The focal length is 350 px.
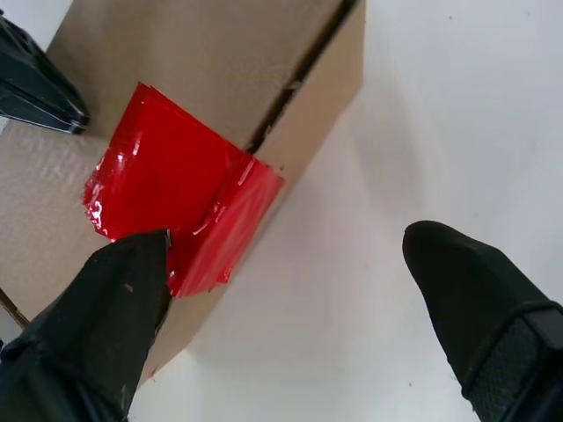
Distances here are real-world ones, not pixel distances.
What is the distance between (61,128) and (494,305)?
12.7 cm

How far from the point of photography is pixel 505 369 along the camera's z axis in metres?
0.062

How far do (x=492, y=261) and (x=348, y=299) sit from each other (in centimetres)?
7.5

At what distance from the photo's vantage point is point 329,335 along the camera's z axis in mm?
140

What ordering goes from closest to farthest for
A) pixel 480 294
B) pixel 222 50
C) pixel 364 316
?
1. pixel 480 294
2. pixel 222 50
3. pixel 364 316

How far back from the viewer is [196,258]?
10.0 centimetres

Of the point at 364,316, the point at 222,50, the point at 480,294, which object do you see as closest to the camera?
the point at 480,294

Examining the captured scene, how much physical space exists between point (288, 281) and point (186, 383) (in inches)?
2.70

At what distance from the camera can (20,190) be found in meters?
0.125

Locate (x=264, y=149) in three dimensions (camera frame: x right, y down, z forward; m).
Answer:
(-0.003, -0.018, 0.101)

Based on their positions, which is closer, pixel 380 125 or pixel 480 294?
pixel 480 294

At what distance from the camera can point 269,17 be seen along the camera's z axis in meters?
0.097

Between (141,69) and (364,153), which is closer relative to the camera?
(141,69)

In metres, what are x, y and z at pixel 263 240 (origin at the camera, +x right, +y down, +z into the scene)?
(-0.005, 0.014, 0.158)

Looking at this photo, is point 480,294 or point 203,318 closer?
point 480,294

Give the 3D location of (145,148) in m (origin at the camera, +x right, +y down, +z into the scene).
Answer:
(-0.037, -0.018, 0.100)

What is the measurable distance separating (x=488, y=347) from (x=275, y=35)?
0.091m

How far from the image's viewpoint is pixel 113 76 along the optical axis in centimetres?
11.2

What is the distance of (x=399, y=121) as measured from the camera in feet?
0.469

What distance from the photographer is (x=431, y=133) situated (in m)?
0.139

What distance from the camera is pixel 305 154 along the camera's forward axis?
14.3cm

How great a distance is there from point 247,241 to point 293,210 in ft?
0.085

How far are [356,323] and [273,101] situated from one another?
3.61 inches
